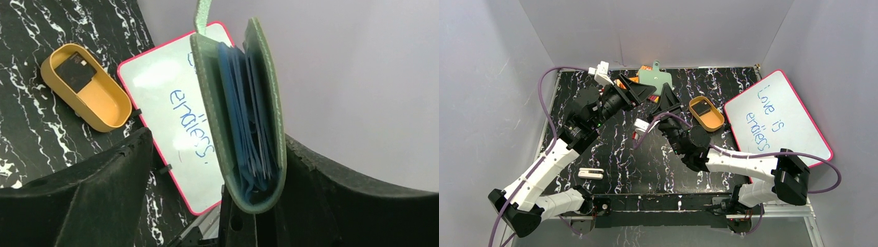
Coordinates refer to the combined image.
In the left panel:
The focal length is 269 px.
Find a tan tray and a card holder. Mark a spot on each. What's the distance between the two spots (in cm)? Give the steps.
Tan tray: pixel (105, 100), depth ≈ 59.3 cm
Card holder: pixel (238, 117), depth ≈ 10.5 cm
Offset across the image ≈ 25.1 cm
Depth offset = 59.3 − 10.5 = 48.8 cm
Straight-line distance = √(offset across the image² + depth offset²) = √(25.1² + 48.8²) = 54.9 cm
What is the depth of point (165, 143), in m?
0.653
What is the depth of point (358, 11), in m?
0.629
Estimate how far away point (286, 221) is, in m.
0.111
